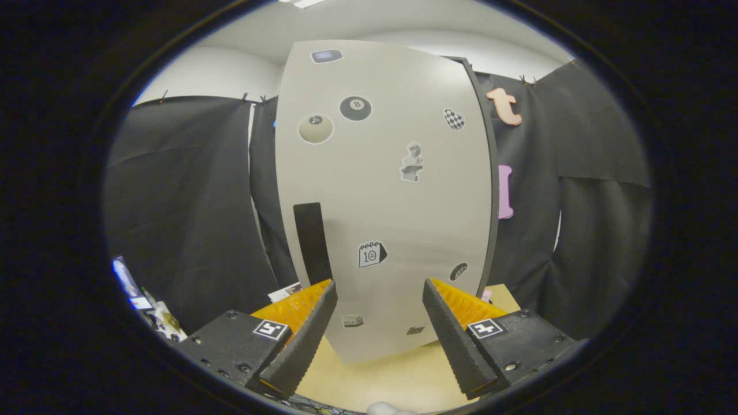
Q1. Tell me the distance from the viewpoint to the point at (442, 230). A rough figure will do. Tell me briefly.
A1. The estimated depth of the point at (442, 230) from the camera is 30 cm.

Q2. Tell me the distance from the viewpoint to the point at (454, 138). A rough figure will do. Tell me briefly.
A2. The estimated depth of the point at (454, 138) from the camera is 27 cm.

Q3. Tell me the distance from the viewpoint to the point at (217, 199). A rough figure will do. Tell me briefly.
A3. The estimated depth of the point at (217, 199) from the camera is 82 cm.

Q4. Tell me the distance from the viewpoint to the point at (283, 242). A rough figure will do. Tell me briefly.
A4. The estimated depth of the point at (283, 242) from the camera is 105 cm.

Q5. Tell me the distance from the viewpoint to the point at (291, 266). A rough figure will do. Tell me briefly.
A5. The estimated depth of the point at (291, 266) from the camera is 107 cm.

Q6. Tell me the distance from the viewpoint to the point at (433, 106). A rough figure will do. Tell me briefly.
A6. The estimated depth of the point at (433, 106) from the camera is 25 cm.

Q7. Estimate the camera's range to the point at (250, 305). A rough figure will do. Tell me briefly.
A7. The point at (250, 305) lies at roughly 90 cm from the camera.

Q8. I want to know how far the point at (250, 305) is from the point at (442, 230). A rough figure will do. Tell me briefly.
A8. The real-world distance between the point at (250, 305) and the point at (442, 230) is approximately 128 cm.

